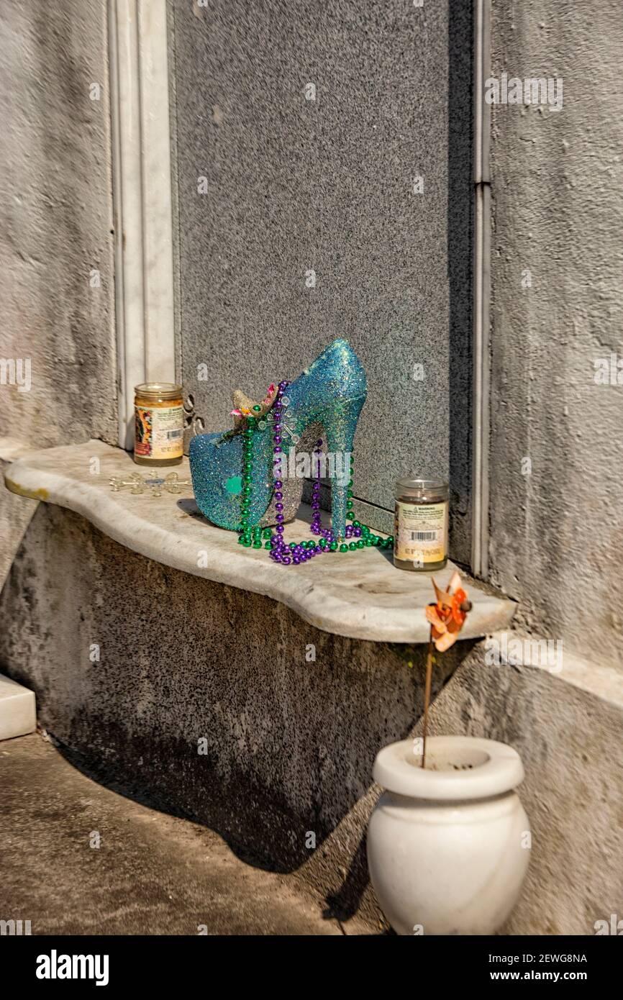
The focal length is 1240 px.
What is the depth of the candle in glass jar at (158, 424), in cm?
349.4
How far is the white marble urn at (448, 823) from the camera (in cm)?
212.3
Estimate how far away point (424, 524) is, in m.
2.523
